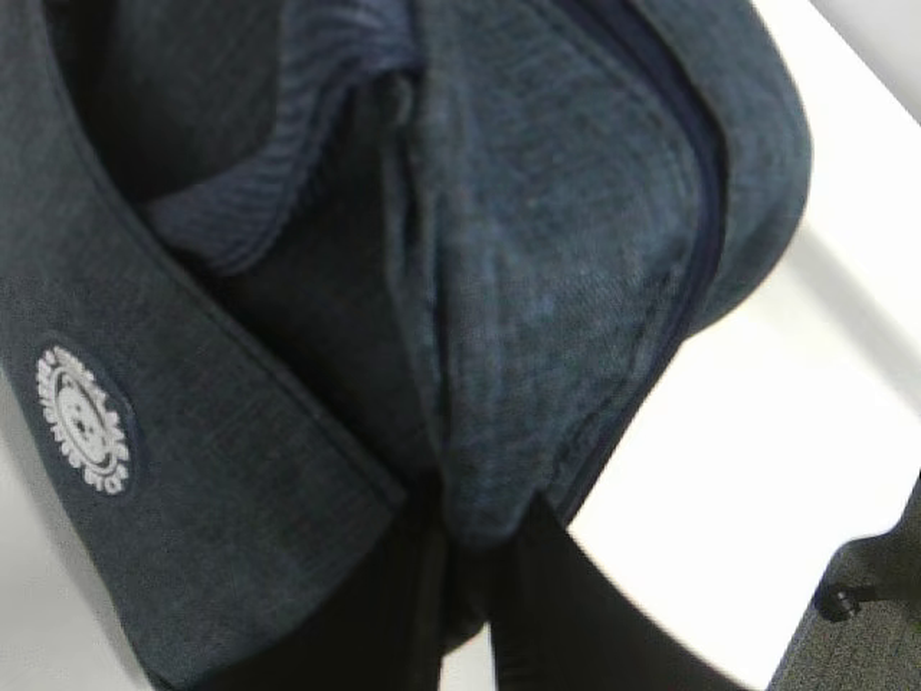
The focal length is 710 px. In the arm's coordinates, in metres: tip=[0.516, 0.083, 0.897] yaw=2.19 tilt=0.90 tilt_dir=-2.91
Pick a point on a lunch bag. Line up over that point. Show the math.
Lunch bag: pixel (576, 216)
Spot straight below the gripper: (292, 591)
Error right in the picture ≈ -0.007 m, ignoring height (the point only appears right of the landing spot because of the viewpoint)
Error up in the picture ≈ 0.035 m
Picture right, in the arm's axes = (cos(yaw), sin(yaw)) = (cos(2.19), sin(2.19)) = (-0.580, 0.814)
Picture up, in the arm's axes = (-sin(yaw), cos(yaw)) = (-0.814, -0.580)
Move = error right × picture right + error up × picture up = -0.007 × (-0.580, 0.814) + 0.035 × (-0.814, -0.580) = (-0.024, -0.026) m
Goal = tip + move = (0.516, 0.083) + (-0.024, -0.026) = (0.492, 0.057) m
Length of the move = √((-0.024)² + (-0.026)²) = 0.035 m
Lined up before moving (within 0.02 m)? 0.035 ≥ 0.02, so no
